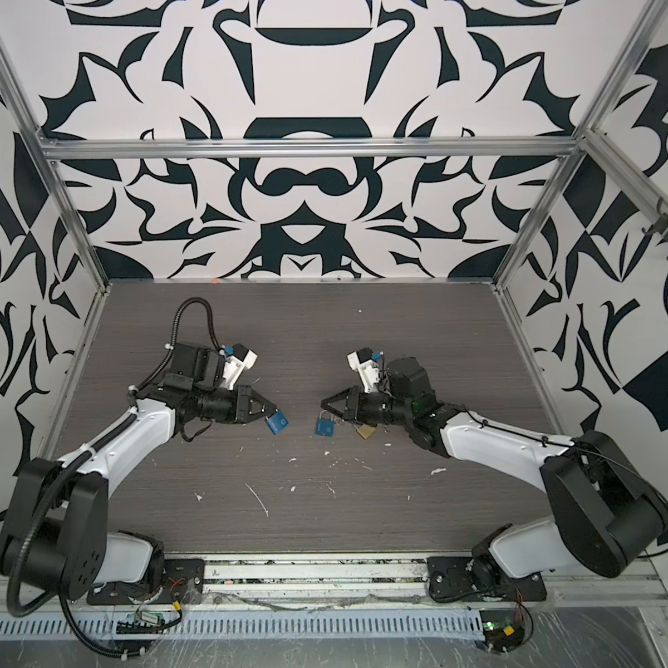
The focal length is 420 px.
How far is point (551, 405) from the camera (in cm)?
104.9
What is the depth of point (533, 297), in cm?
112.5
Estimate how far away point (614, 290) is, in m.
0.867
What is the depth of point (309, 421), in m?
0.957
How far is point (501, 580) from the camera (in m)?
0.656
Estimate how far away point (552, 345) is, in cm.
104.2
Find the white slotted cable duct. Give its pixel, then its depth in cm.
(313, 624), 71.9 cm
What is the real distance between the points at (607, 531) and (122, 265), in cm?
119.7
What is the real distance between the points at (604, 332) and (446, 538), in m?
0.544
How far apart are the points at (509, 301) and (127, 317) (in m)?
1.132
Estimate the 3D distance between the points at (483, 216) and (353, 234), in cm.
34.6
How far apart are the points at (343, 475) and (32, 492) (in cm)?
61.0
